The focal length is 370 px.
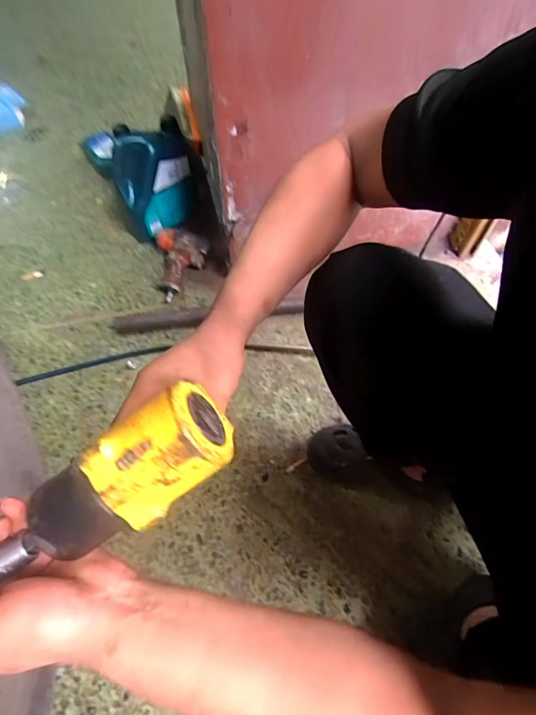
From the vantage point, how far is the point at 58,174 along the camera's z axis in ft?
3.788

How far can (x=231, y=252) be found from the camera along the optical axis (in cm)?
91.3

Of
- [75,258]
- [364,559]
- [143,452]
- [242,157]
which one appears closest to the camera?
[143,452]

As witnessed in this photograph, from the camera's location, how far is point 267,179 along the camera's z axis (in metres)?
0.798

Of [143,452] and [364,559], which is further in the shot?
[364,559]

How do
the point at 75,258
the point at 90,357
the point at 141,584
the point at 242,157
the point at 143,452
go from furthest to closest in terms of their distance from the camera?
the point at 75,258, the point at 90,357, the point at 242,157, the point at 141,584, the point at 143,452

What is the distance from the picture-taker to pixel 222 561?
656 millimetres

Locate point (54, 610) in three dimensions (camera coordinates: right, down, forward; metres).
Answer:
(-0.137, 0.163, 0.241)

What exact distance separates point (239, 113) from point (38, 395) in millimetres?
701

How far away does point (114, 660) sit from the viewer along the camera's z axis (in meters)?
0.239

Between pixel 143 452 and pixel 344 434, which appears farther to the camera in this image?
pixel 344 434

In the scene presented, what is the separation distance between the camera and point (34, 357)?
2.796 ft

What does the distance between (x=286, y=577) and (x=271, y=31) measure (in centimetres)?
96.2

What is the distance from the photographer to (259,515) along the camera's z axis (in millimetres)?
692

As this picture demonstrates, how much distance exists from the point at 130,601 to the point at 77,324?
784mm

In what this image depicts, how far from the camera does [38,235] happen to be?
1.066 meters

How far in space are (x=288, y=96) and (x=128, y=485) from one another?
0.720 meters

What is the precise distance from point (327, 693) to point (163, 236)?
97.3 cm

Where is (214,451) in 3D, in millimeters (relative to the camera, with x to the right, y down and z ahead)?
(-36, 62, 248)

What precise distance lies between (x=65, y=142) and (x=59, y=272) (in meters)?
0.556

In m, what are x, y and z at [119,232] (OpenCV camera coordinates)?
(-0.428, -0.360, 1.080)

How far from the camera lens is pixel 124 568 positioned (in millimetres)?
281

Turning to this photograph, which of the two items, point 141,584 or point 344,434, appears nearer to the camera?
point 141,584
